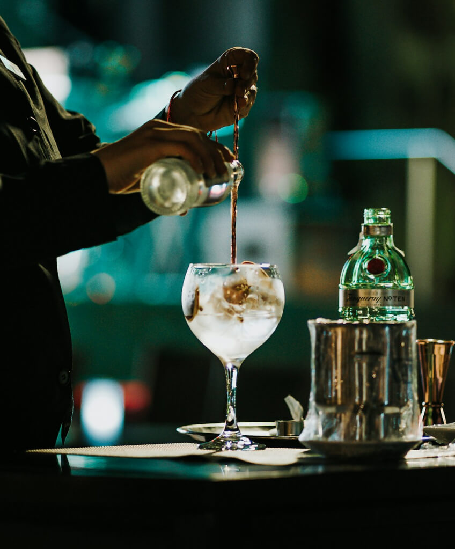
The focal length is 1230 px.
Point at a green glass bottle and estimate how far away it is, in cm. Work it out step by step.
Location: (376, 275)
Endpoints: (376, 208), (376, 321)
Size in pixels = 321 - 208 = 113 px
Actual size ≈ 15.4 cm
Distance from the camera = focal length * actual size / size in pixels = 1230 * 15.4 / 113 = 167.6 cm
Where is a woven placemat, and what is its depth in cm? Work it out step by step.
Location: (188, 451)
Endpoints: (27, 451), (304, 455)
Size in pixels = sqrt((304 - 27)^2 + (455 - 451)^2) = 277 px
Actual size ≈ 30.0 cm
Distance from the camera = focal length * actual size / size in pixels = 1230 * 30.0 / 277 = 133.2 cm
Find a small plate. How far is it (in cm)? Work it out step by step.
Location: (247, 430)
Endpoints: (177, 427), (297, 438)
Size in pixels = sqrt((297 - 177)^2 + (438 - 427)^2) = 121 px
Actual size ≈ 15.0 cm
Distance from the camera = focal length * actual size / size in pixels = 1230 * 15.0 / 121 = 152.5 cm
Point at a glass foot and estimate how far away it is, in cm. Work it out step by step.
Location: (231, 444)
Endpoints: (197, 446), (264, 444)
Size in pixels = sqrt((264 - 197)^2 + (446 - 444)^2) = 67 px
Actual size ≈ 7.5 cm
Distance from the camera = focal length * actual size / size in pixels = 1230 * 7.5 / 67 = 137.7 cm
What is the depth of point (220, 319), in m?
1.373
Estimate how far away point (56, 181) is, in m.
1.310
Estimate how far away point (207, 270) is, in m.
1.384
